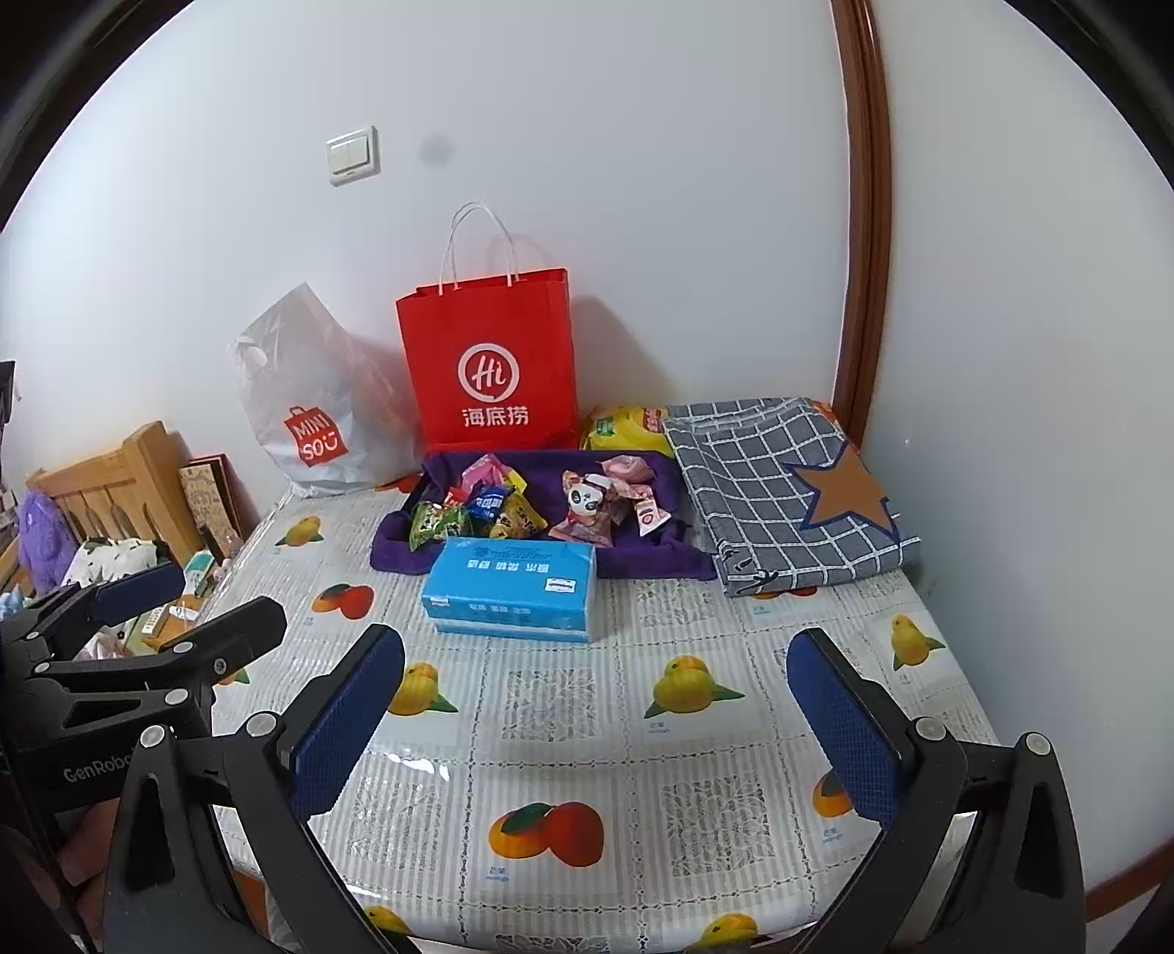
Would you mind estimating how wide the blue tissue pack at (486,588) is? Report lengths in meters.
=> Around 0.093 meters across.
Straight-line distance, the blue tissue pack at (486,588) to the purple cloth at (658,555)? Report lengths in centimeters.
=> I get 17.8 centimeters.
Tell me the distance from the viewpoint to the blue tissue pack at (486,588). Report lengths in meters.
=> Depth: 0.393 meters.
